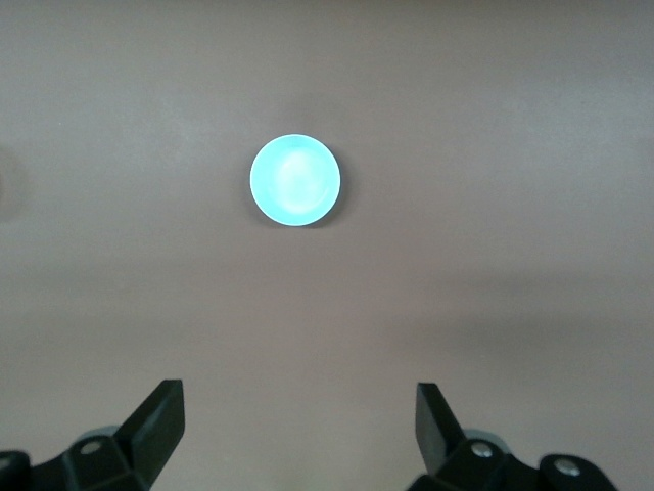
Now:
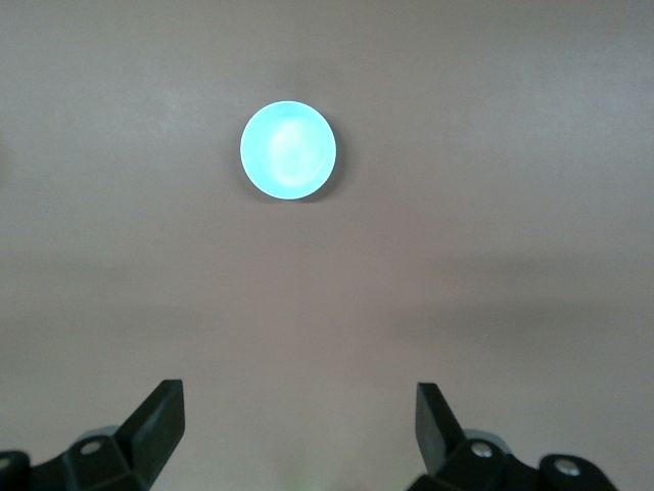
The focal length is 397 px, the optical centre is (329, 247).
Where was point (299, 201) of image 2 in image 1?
[305, 227]
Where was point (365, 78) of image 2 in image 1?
[367, 112]
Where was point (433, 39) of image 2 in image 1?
[431, 77]
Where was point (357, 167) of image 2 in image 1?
[359, 195]
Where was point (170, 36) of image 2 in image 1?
[185, 72]
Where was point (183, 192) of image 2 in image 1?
[194, 217]
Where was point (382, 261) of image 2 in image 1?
[383, 284]
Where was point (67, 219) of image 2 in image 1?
[83, 242]
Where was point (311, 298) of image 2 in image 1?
[315, 319]
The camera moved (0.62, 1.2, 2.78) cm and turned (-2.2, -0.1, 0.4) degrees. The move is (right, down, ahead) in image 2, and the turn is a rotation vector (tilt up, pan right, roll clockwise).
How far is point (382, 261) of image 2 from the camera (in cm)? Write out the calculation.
Same point in image 1: (383, 284)
Lens distortion: small
With the camera's turn undone = (383, 284) rotated by (2.2, 0.1, -0.4) degrees = (384, 268)
Shift in y = 268 − 261 = 7 px, too small to triangulate
Estimated depth ≈ 56.1 cm
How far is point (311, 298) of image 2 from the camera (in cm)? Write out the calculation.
Same point in image 1: (315, 319)
Lens distortion: small
With the camera's turn undone = (315, 319) rotated by (2.2, 0.1, -0.4) degrees = (316, 303)
Shift in x = 316 − 311 = 5 px, too small to triangulate
Estimated depth ≈ 57.6 cm
